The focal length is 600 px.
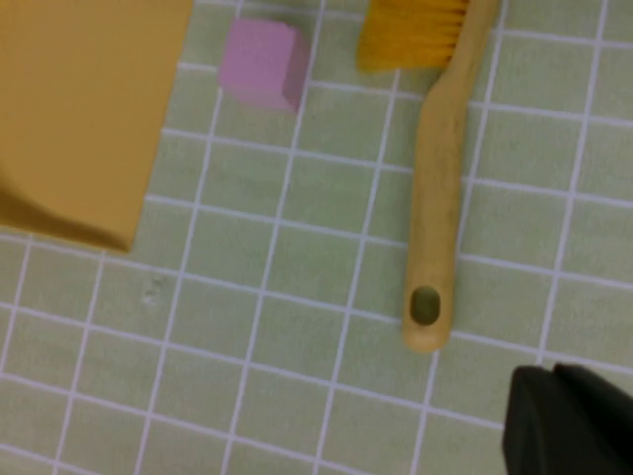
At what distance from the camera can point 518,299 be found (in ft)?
0.967

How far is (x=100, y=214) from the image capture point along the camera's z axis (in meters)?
0.342

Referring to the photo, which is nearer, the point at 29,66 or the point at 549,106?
the point at 549,106

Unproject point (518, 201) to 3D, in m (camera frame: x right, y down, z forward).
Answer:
(0.101, -0.024, 0.298)

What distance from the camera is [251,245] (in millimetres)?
323

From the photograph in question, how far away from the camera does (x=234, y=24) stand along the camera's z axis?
0.982ft

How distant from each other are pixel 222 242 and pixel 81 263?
0.083 m

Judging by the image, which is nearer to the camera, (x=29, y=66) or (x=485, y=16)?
(x=485, y=16)

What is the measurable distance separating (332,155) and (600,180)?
13.2cm

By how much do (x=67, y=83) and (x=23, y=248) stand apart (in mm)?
99

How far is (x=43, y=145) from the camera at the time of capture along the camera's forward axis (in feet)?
1.155

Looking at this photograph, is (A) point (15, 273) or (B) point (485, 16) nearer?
(B) point (485, 16)

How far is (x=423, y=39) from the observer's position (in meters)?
0.303

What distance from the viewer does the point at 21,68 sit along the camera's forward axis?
1.176 feet

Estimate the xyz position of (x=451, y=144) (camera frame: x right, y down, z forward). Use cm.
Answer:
(6.6, -5.1, 29.2)

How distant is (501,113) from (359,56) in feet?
0.260

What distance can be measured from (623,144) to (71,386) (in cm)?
31.5

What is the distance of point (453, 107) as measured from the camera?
0.962 ft

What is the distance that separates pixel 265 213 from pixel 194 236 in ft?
0.138

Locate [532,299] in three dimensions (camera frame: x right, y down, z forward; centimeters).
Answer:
(10.6, 2.4, 29.3)

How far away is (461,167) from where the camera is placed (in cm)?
30.5
